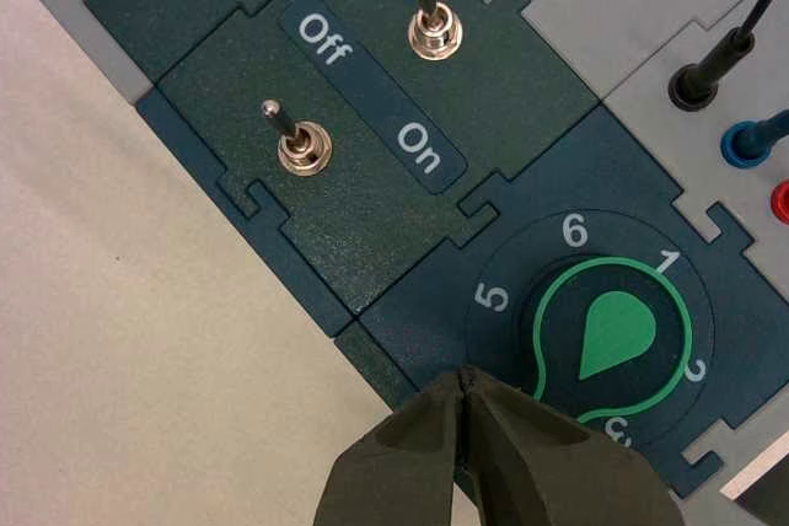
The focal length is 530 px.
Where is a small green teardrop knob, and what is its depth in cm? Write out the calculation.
Pixel: (615, 336)
Edge pixels: (529, 342), (690, 330)
Apparent size = √((690 − 529)² + (342 − 330)²) = 161 px
True size ≈ 4.1 cm
Distance = focal length × true size ÷ apparent size = 530 × 4.1 ÷ 161 = 13.5 cm
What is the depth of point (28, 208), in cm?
25.7
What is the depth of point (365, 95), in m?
0.161
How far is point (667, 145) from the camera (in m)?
0.156
